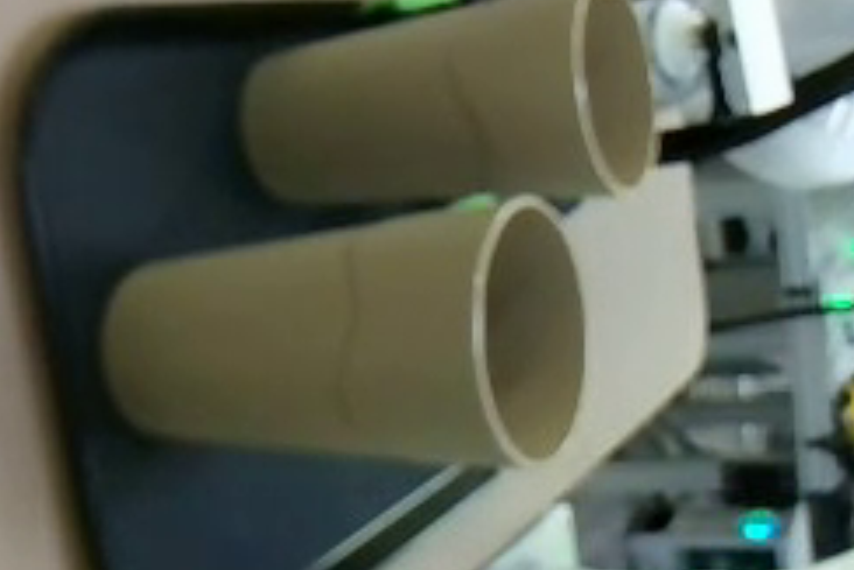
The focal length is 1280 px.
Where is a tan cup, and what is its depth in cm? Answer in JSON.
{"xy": [418, 337], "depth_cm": 37.1}
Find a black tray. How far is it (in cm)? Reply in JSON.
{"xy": [225, 547], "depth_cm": 50.5}
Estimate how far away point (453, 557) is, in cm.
66.7
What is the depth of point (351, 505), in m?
0.588
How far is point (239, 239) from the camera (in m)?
0.526
